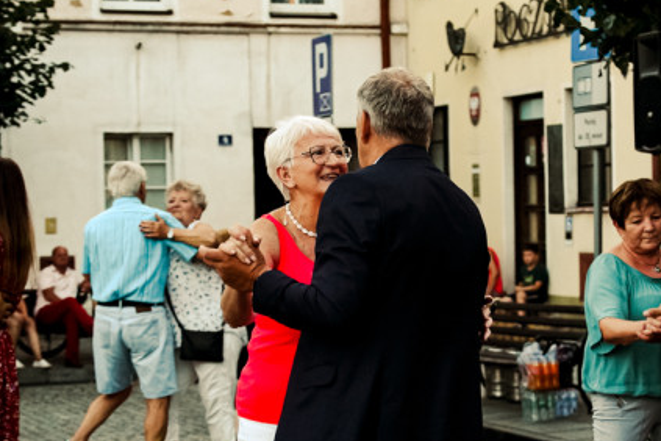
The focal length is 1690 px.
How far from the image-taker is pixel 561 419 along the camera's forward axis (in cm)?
1469

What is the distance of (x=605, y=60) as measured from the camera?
11.7m

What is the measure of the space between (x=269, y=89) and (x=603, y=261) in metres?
21.0

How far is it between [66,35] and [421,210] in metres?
22.5

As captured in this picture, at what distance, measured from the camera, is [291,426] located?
445cm

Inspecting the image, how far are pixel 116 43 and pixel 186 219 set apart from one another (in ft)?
52.7

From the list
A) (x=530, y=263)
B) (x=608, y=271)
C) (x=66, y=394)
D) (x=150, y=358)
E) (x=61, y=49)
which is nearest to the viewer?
(x=608, y=271)

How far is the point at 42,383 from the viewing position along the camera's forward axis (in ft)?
63.8

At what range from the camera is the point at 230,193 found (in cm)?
2702

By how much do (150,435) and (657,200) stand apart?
16.1 feet

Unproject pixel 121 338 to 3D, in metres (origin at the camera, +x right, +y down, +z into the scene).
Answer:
(-1.30, 0.73, 10.49)

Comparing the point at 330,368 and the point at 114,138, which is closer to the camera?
the point at 330,368

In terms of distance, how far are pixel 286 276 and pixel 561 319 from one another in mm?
14126

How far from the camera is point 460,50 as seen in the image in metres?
25.4

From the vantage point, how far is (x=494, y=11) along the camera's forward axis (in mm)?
24706

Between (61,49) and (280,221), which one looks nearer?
(280,221)

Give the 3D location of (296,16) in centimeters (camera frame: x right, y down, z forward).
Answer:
(-55, -330, 2754)

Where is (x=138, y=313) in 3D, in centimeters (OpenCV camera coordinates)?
(-119, 58, 1046)

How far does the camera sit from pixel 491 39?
24783 mm

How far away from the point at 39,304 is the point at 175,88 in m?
5.99

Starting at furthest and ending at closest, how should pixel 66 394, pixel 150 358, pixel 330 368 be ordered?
pixel 66 394, pixel 150 358, pixel 330 368

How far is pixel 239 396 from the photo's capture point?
203 inches

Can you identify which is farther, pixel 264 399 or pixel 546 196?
pixel 546 196
